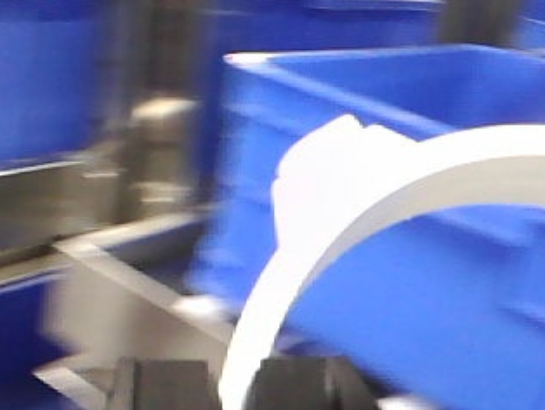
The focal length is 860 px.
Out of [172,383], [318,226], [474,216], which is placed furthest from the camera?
[474,216]

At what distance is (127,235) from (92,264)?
0.165ft

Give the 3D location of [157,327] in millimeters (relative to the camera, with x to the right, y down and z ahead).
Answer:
(-82, 87, 608)

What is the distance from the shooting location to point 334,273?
0.562 m

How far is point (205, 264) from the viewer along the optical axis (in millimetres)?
650

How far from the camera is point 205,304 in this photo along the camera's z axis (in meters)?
0.613

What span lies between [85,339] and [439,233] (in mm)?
291

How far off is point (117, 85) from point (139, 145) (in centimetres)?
5.4

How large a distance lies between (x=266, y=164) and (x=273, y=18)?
0.423 metres

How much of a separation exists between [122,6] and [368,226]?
0.563 metres

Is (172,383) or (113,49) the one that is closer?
(172,383)

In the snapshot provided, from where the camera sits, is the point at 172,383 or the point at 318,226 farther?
the point at 318,226

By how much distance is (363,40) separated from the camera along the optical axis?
1063 millimetres

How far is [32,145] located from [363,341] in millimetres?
351

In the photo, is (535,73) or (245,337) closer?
(245,337)

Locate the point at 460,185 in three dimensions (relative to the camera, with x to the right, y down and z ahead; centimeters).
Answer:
(3.7, -0.4, 17.0)

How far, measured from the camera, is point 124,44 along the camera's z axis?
0.691 metres

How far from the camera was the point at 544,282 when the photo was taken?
0.468m

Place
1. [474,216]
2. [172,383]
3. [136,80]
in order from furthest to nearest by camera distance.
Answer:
[136,80]
[474,216]
[172,383]

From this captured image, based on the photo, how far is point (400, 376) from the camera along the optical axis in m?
0.546

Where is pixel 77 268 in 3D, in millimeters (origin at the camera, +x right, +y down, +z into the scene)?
(-145, 47, 632)

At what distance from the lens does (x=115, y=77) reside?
0.702m

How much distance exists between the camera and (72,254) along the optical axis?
2.069ft
